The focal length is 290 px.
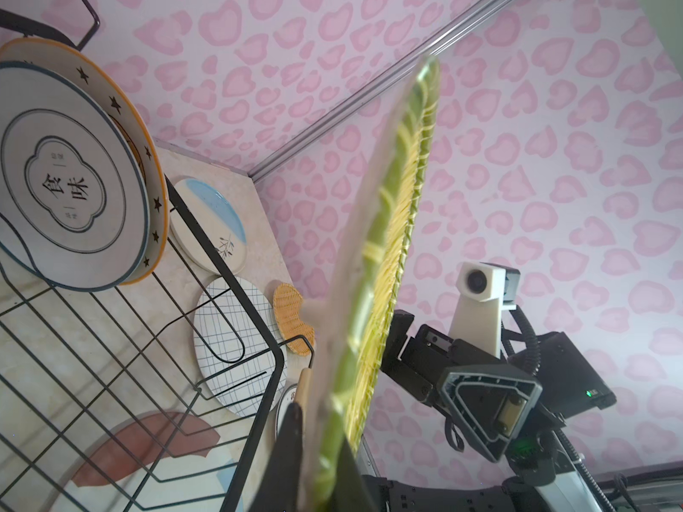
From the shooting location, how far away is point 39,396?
252 mm

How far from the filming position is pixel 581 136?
700 mm

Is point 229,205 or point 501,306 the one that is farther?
point 229,205

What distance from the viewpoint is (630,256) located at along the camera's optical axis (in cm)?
69.3

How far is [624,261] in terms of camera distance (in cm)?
69.6

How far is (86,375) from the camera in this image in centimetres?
29.3

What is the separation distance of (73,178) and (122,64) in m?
0.260

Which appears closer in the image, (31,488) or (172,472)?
(31,488)

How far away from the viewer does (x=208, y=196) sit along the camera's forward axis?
23.80 inches

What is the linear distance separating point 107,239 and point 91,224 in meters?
0.021

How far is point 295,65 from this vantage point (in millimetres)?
590

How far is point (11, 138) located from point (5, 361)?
20.3 centimetres

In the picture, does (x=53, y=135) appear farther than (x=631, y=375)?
No

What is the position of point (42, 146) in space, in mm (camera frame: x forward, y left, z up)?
(248, 294, 101)

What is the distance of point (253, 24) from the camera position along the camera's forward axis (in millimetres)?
464

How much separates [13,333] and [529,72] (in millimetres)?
1002

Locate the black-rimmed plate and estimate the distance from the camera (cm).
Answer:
[43, 177], 25.9 cm

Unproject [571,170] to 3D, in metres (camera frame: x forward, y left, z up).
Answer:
(0.709, -0.511, 0.181)
